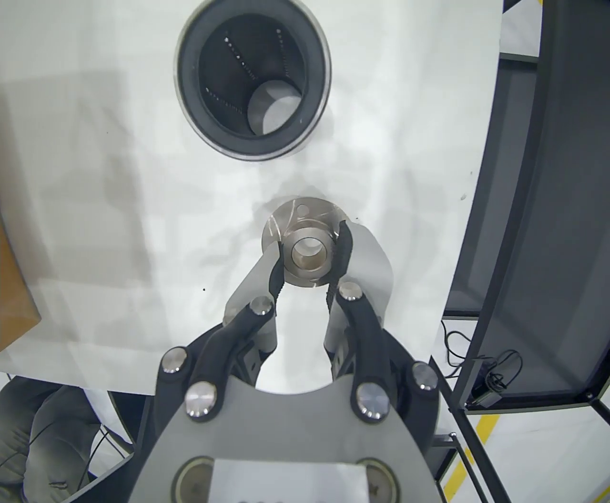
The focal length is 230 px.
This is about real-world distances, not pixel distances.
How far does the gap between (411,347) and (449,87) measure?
19.7 centimetres

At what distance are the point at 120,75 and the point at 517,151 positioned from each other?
0.956 metres

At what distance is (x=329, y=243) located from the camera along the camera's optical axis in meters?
0.119

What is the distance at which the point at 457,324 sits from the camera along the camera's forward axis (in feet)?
2.695

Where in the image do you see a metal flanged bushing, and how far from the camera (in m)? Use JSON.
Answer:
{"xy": [297, 215], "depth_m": 0.121}

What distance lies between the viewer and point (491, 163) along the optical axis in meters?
0.661

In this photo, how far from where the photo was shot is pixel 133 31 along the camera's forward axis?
0.390 feet

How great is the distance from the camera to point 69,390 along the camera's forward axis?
626 millimetres

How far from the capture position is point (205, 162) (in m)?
0.146

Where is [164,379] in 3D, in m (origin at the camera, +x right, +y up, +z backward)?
(-0.041, -0.042, -0.069)

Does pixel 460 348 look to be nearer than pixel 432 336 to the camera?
No

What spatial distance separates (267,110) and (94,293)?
209 mm

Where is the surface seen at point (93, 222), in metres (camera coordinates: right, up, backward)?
(-0.154, 0.017, -0.166)

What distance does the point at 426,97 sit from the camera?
12.6cm

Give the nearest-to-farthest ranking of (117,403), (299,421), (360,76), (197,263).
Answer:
1. (299,421)
2. (360,76)
3. (197,263)
4. (117,403)

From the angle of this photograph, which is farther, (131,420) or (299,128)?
(131,420)

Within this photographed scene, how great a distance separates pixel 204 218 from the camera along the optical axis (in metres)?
0.161

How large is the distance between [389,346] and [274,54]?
0.125 metres
